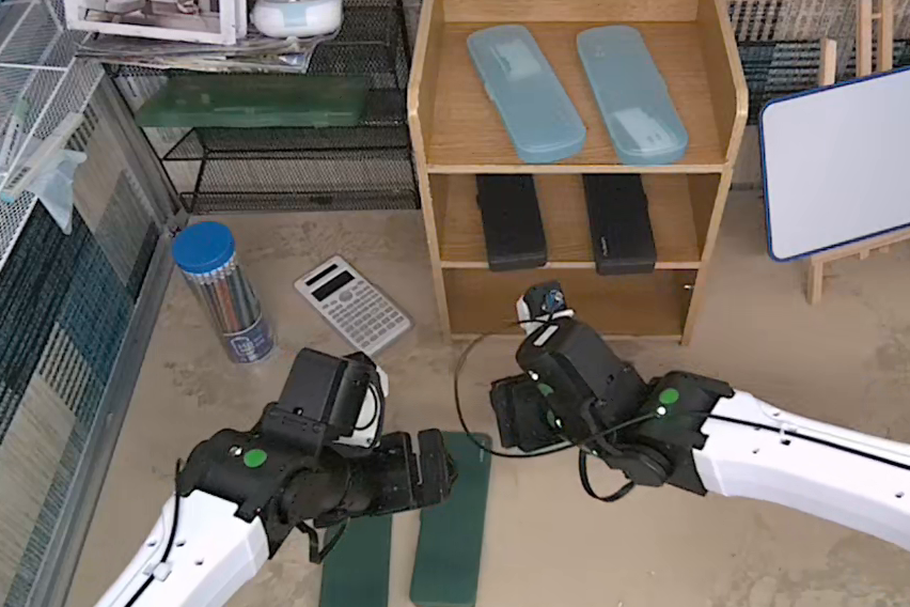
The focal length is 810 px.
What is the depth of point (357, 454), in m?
0.678
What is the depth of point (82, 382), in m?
1.040
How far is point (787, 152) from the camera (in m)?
0.994
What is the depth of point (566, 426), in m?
0.689
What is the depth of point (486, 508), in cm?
93.0
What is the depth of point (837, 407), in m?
1.006
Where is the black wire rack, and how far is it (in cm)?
(207, 167), 118.3 cm
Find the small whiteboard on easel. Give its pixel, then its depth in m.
(846, 164), 1.005 m
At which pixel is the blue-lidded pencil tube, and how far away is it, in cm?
(206, 250), 90.8 cm
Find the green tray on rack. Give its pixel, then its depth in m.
(183, 98), 1.009 m
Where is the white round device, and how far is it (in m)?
(288, 9), 0.885 m
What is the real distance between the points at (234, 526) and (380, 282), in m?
0.629
